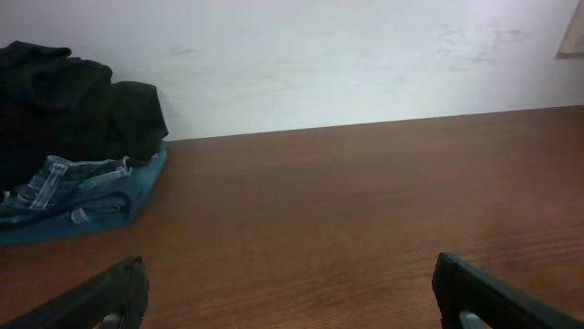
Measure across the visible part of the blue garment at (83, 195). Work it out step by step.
Real span: about 8.8 cm
Opposite edges: (79, 162), (88, 232)
Apparent span = sqrt((88 - 79)^2 + (232 - 162)^2) = 71 px
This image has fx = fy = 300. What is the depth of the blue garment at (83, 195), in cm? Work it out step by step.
Depth = focal length * real span / apparent span = 300 * 8.8 / 71 = 37.2 cm
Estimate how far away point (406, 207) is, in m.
0.414
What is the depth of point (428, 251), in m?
0.342
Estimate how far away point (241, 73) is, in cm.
57.0
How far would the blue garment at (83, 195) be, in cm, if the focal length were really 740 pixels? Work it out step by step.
Depth = focal length * real span / apparent span = 740 * 8.8 / 71 = 91.7 cm
